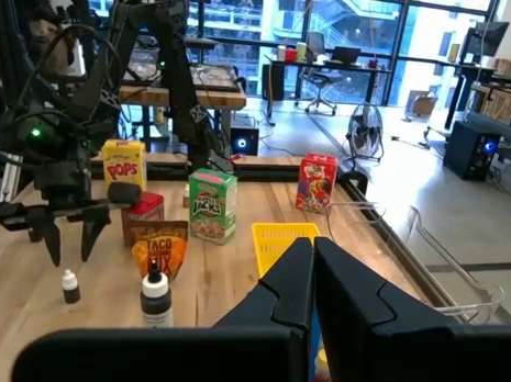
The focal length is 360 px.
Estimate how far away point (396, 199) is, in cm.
277.4
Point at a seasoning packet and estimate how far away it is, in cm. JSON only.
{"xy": [159, 236], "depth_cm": 48.7}
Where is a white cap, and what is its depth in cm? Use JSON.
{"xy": [69, 283], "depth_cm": 46.6}
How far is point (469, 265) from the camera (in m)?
2.075
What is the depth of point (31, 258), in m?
0.549
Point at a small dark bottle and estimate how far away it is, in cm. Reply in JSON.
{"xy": [157, 312], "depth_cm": 40.2}
